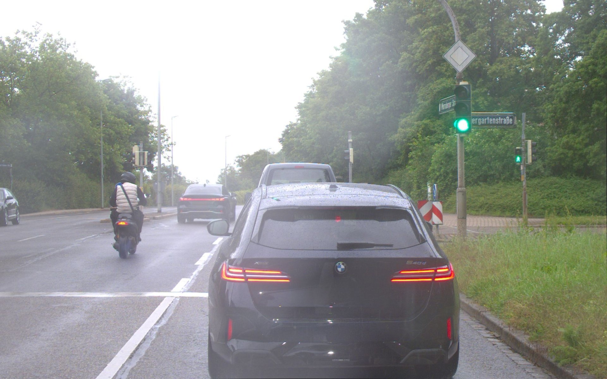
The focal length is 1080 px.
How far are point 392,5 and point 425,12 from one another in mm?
2760

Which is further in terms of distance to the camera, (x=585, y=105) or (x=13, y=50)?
(x=13, y=50)

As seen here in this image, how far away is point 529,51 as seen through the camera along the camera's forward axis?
2342 inches

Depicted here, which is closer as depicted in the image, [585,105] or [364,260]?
[364,260]

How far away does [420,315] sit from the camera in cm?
724

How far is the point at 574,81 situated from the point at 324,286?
1670 inches

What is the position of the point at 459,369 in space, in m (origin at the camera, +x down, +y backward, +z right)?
(1.21, -7.19, 1.05)

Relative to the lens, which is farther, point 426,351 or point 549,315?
point 549,315

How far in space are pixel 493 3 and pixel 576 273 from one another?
50929 millimetres

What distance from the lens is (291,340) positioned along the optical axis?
7.19 m

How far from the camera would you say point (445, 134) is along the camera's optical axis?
55.5 meters

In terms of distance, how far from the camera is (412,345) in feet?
23.6

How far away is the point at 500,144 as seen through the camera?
48752mm

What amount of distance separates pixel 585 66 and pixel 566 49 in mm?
4165

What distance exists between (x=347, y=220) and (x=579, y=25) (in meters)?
45.3

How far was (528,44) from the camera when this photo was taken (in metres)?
60.1

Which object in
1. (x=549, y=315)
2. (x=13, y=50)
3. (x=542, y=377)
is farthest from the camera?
(x=13, y=50)

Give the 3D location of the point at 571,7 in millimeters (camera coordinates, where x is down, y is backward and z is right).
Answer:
(-8232, -50436, 12574)

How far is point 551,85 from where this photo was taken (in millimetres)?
57198

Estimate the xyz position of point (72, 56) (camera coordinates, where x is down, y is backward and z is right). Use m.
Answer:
(-9.39, -78.91, -16.67)

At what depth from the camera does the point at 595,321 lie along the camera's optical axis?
30.1ft

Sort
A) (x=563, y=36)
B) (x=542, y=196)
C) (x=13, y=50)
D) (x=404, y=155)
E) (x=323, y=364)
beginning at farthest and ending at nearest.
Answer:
1. (x=13, y=50)
2. (x=404, y=155)
3. (x=563, y=36)
4. (x=542, y=196)
5. (x=323, y=364)

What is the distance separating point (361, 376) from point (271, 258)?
99cm
